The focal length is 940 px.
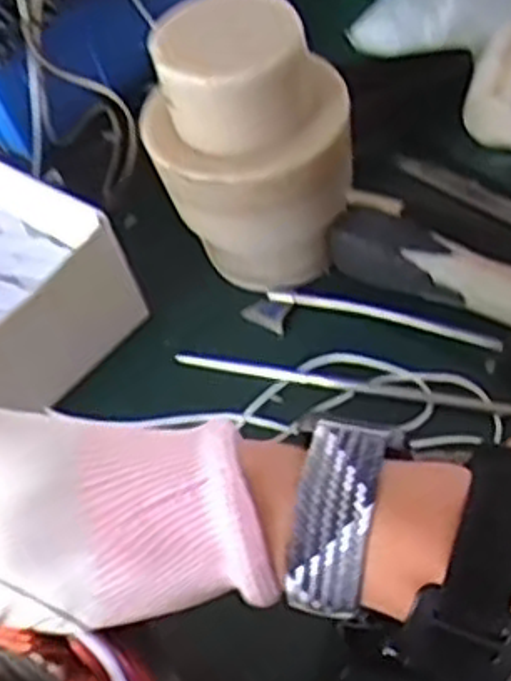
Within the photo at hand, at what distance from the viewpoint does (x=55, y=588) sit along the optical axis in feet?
0.842

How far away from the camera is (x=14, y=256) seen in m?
0.589

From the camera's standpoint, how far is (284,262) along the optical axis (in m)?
0.555

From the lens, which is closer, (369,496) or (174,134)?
(369,496)

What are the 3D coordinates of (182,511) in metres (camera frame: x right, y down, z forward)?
(-0.020, 0.048, 0.266)

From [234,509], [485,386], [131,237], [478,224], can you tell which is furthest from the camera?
[131,237]

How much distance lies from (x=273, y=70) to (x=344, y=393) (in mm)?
173

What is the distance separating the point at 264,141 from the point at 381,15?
27.1 centimetres

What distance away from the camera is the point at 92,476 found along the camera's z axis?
0.876ft

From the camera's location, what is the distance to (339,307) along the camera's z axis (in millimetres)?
552

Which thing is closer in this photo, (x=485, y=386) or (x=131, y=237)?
(x=485, y=386)

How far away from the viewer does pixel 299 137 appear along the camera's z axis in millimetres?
502

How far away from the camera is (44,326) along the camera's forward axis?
539 millimetres

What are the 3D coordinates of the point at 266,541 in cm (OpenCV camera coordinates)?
(0.3, 5.8, 26.9)

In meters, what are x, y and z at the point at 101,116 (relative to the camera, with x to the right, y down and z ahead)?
(-0.109, -0.162, 0.716)

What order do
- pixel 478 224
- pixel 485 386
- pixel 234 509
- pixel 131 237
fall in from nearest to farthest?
pixel 234 509 < pixel 485 386 < pixel 478 224 < pixel 131 237

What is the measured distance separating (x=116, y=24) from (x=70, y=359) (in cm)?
27.2

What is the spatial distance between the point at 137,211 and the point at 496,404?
0.286 m

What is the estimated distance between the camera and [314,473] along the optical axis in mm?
270

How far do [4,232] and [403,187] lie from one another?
24.9cm

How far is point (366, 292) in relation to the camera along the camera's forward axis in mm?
557

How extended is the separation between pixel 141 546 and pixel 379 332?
30.4 cm
